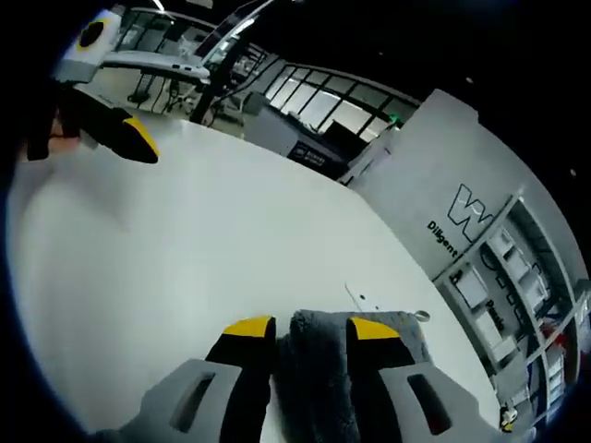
Could you estimate how far the folded grey towel at x=319, y=369 is from the camera?
Somewhere near 4.2 in.

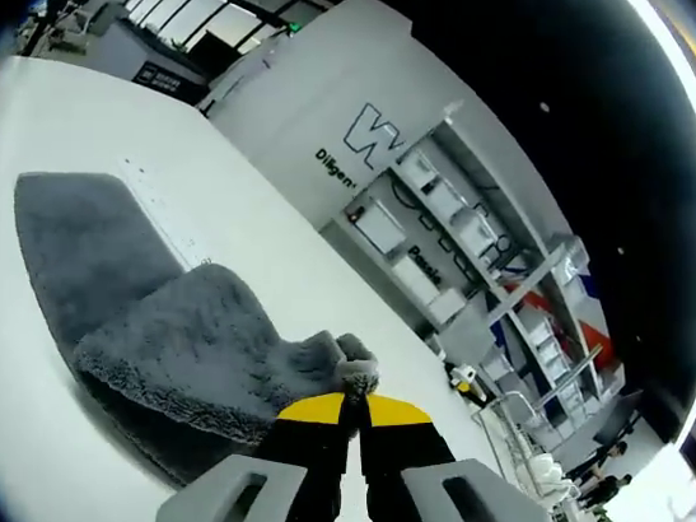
Could you estimate how far pixel x=255, y=84 is from the camera?
Somewhere near 83.4 in.

